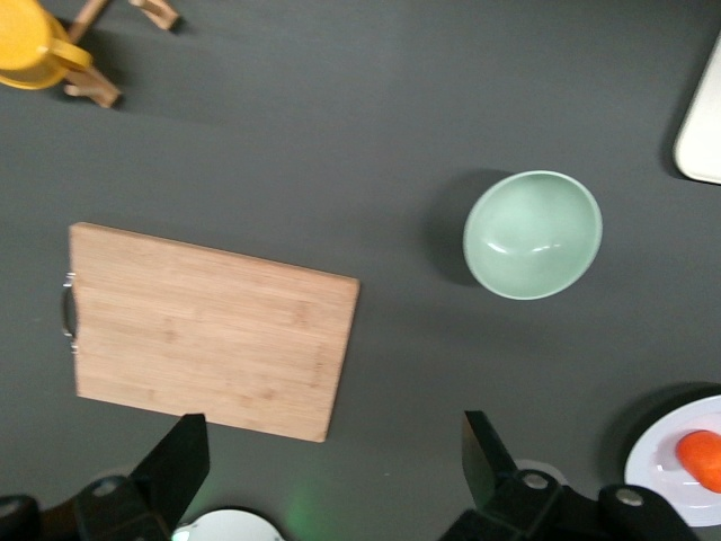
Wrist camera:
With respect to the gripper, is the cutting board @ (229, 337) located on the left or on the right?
Left.
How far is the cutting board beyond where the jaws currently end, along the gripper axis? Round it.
36 cm.
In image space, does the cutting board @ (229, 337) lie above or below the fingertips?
Above.
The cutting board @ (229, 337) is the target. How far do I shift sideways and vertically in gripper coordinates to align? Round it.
15 cm to the left, 5 cm down.
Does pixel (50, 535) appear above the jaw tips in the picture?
No.
